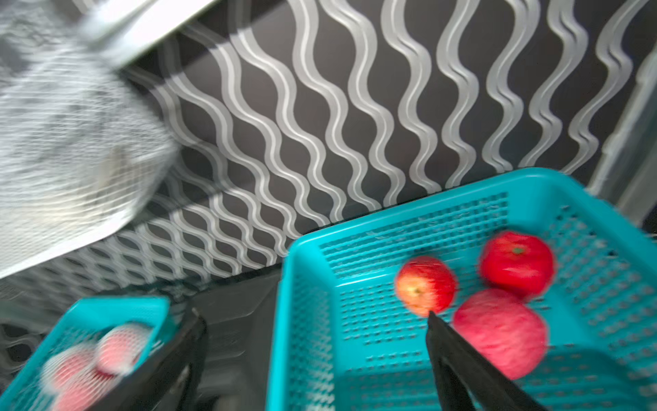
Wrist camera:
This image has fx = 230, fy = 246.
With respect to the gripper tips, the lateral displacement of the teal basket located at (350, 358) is 1.6 inches right.
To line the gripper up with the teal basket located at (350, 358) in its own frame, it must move 9.2 inches down.
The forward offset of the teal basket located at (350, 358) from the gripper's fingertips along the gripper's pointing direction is 5.1 inches.
